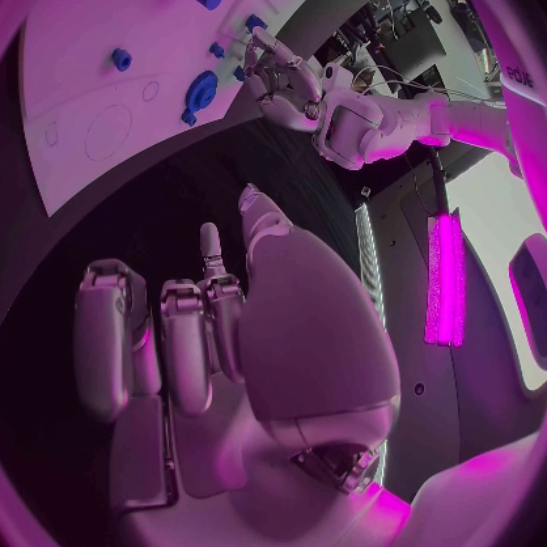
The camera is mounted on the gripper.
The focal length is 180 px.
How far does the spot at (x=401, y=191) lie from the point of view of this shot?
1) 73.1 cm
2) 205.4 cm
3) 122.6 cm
2
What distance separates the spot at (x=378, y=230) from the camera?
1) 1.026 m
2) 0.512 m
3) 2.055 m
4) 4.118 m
3
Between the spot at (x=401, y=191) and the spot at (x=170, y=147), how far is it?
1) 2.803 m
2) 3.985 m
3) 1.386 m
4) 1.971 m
1
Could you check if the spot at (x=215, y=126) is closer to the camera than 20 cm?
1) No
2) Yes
1
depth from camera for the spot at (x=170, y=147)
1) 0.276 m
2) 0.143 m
1
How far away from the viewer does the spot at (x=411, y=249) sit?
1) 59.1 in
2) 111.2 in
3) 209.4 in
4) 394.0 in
1
